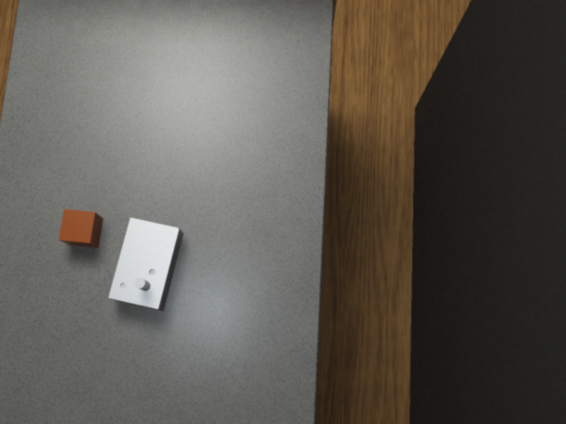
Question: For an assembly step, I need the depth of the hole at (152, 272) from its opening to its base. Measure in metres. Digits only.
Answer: 0.007

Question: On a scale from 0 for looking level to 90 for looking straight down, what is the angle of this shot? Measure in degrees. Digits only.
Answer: 78

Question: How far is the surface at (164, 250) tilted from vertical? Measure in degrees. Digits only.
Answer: 90

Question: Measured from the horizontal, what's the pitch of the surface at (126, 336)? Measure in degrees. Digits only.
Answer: 0

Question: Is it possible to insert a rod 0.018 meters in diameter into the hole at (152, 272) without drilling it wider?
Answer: no

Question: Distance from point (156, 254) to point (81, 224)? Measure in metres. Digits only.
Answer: 0.119

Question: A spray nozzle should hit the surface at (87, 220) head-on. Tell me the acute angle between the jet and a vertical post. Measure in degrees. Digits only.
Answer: 0

